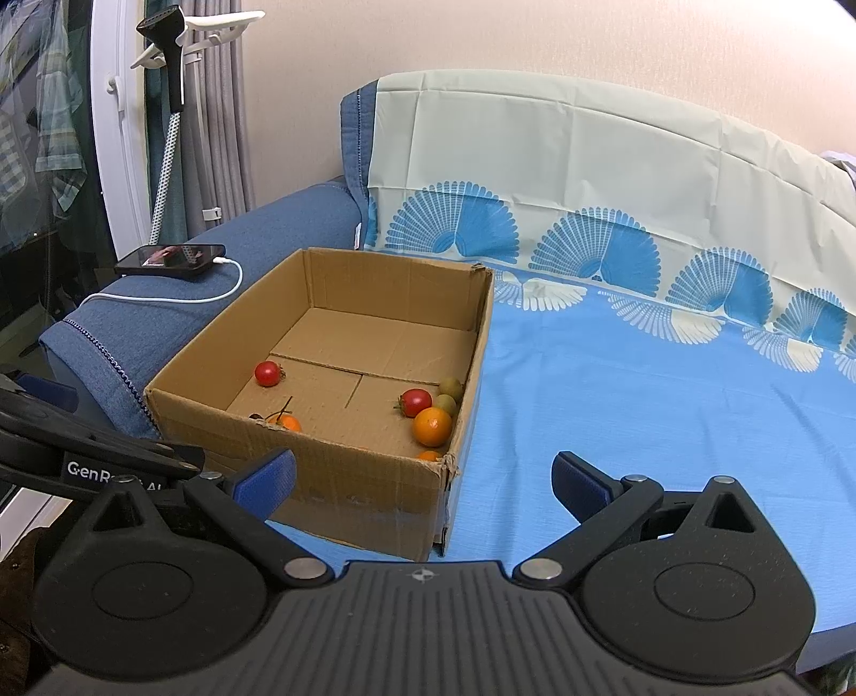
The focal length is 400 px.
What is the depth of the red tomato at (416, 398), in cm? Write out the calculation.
True size ≈ 3.5 cm
Edges: (400, 409), (428, 392)
Size in pixels = √((428 − 400)² + (409 − 392)²) = 33 px
Depth = focal length × true size / size in pixels = 400 × 3.5 / 33 = 42.4 cm
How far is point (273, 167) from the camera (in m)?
1.03
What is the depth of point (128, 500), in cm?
7.2
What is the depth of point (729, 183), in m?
0.58
